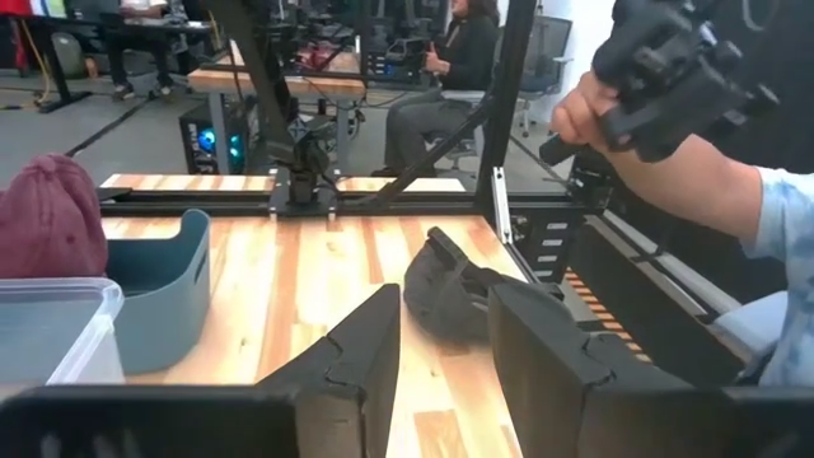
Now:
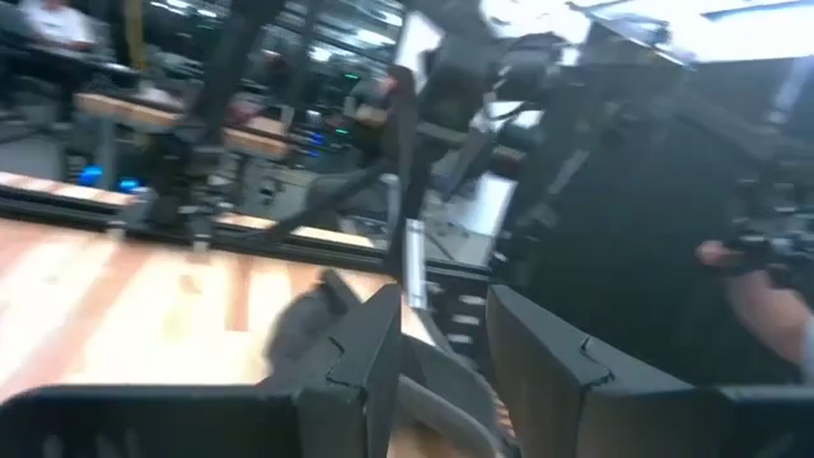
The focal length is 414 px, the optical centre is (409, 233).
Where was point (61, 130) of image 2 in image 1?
[165, 94]
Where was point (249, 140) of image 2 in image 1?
[332, 86]
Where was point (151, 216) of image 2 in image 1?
[291, 198]
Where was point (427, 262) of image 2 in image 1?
[512, 197]
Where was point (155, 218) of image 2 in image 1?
[294, 199]
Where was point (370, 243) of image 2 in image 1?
[462, 185]
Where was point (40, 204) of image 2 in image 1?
[217, 201]
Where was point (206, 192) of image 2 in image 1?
[327, 173]
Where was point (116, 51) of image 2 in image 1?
[184, 5]
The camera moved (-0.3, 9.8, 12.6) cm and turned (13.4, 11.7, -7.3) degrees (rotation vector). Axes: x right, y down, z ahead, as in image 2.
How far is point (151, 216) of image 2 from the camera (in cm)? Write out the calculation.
In image 1: (291, 198)
Lens distortion: small
With the camera's turn undone = (291, 198) rotated by (-13.4, -11.7, 7.3) degrees = (191, 275)
Shift in y = 275 - 216 = 59 px
Pixels from centre = 275 - 233 = 42 px
Depth = (focal length · move down - pixels from centre · move ahead) / shift = (414 · 9.8 - 42 · 12.6) / 59 = (4057.2 - 529.2) / 59 = 3528 / 59 = 59.8 cm
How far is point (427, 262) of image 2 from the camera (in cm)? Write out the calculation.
In image 1: (512, 197)
Lens distortion: small
With the camera's turn undone = (512, 197) rotated by (-13.4, -11.7, 7.3) degrees = (423, 302)
Shift in y = 302 - 262 = 40 px
Pixels from centre = 302 - 233 = 69 px
Depth = (focal length · move down - pixels from centre · move ahead) / shift = (414 · 9.8 - 69 · 12.6) / 40 = (4057.2 - 869.4) / 40 = 3187.8 / 40 = 79.7 cm
